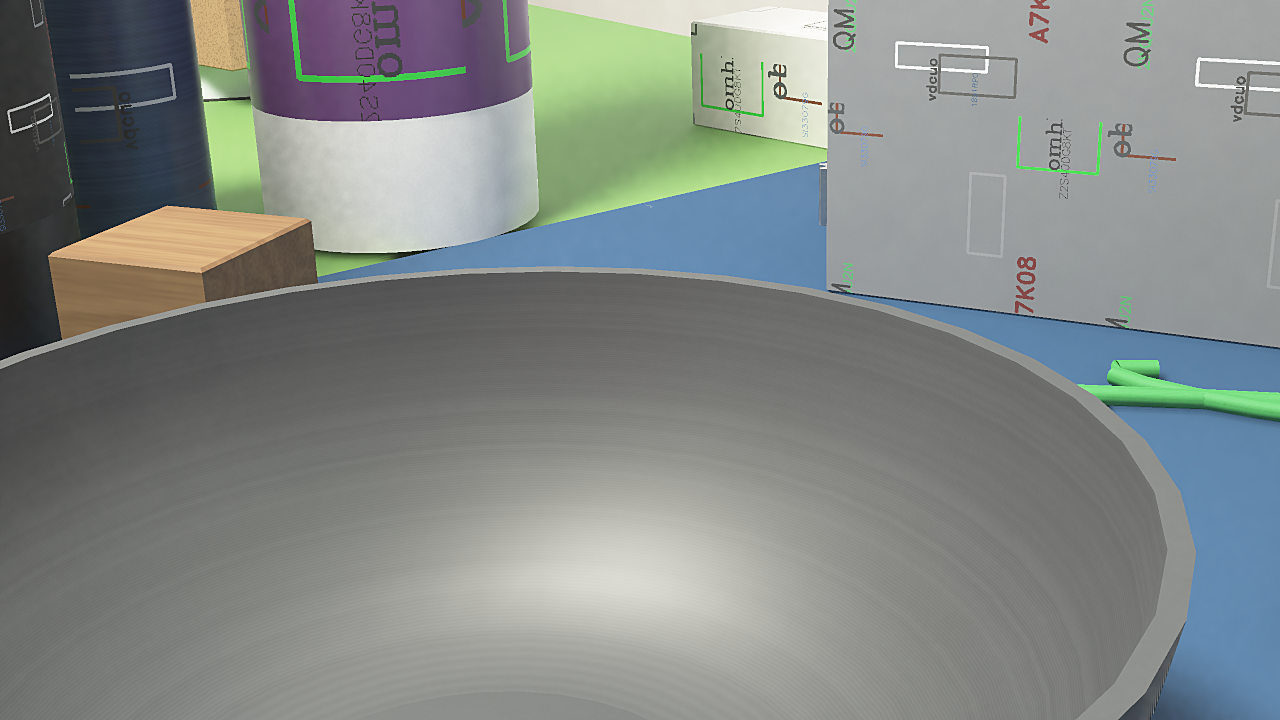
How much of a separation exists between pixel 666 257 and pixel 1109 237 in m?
0.132

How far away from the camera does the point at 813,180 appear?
555 millimetres

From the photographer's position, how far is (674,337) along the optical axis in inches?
11.00

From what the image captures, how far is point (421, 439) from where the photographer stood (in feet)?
0.927

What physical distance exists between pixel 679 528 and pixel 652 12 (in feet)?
3.525

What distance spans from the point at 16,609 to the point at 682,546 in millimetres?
103

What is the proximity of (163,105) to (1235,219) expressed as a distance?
11.57 inches

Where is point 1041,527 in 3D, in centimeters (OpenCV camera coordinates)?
(5.5, 2.3, 22.5)

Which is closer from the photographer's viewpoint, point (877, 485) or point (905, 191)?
point (877, 485)

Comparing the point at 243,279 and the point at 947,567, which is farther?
the point at 243,279

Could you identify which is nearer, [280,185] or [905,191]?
[905,191]

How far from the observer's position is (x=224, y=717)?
0.247m

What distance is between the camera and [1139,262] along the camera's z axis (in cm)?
40.1

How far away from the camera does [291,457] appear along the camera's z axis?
276mm

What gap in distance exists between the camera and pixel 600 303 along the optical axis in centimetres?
28.2

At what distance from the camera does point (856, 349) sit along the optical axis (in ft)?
0.859

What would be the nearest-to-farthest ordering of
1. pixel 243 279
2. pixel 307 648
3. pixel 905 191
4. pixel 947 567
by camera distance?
1. pixel 947 567
2. pixel 307 648
3. pixel 243 279
4. pixel 905 191

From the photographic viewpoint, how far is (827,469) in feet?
0.863

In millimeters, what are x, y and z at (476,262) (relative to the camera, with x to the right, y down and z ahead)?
(-48, -28, 481)

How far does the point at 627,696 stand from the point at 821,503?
4.3cm

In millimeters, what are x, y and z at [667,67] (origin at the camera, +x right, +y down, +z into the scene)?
(13, -136, 765)

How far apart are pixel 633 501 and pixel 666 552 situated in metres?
0.011

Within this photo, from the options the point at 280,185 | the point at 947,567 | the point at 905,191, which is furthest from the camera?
the point at 280,185
